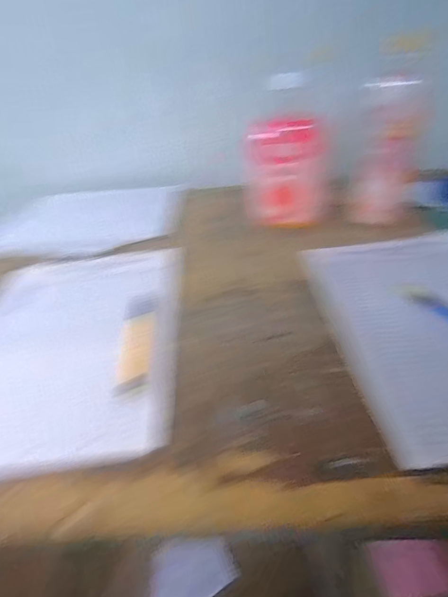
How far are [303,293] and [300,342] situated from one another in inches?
3.15

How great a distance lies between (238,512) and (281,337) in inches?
6.04

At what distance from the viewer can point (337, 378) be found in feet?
0.96

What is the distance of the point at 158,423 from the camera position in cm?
27.7

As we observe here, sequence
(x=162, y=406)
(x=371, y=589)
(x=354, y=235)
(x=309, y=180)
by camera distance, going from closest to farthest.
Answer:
(x=162, y=406) < (x=309, y=180) < (x=354, y=235) < (x=371, y=589)

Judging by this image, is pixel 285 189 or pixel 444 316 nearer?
pixel 444 316

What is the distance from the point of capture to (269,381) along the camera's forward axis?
0.30 metres

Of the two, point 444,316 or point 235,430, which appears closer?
point 235,430

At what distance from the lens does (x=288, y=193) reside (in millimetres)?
479

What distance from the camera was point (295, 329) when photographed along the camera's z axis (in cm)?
34.3

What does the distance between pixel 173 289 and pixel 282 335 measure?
0.14 m

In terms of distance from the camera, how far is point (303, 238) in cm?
49.8

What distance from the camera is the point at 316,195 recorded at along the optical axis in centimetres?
46.4

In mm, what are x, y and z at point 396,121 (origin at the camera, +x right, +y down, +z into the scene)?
(221, -227, 428)

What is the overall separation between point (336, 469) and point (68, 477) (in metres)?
0.18

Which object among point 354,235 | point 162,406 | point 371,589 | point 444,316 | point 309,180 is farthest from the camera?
point 371,589

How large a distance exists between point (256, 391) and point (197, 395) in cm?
5.0

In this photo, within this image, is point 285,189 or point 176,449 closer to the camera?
point 176,449

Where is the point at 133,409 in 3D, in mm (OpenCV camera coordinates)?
(-73, 89, 288)

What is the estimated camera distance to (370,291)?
397 millimetres

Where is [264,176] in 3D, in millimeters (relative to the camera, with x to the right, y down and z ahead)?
(58, -175, 489)

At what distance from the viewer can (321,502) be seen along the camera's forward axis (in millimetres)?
230

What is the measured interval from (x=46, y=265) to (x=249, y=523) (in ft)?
1.29
